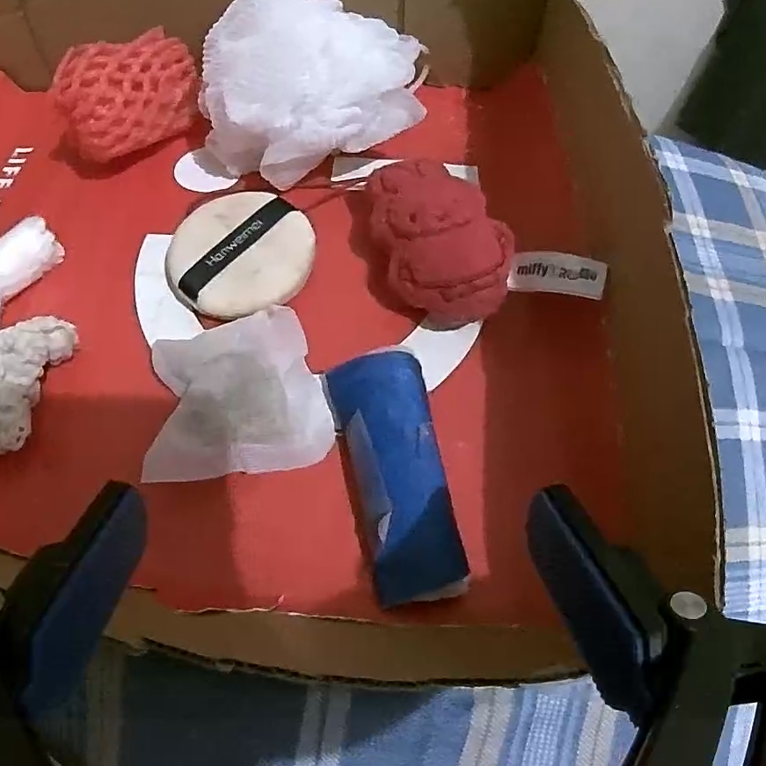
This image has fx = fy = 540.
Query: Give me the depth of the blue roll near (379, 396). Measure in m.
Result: 0.160 m
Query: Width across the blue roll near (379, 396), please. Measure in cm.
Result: 2.5 cm
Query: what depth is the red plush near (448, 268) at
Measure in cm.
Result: 17.1 cm
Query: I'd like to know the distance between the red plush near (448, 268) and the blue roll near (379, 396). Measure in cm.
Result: 4.7 cm
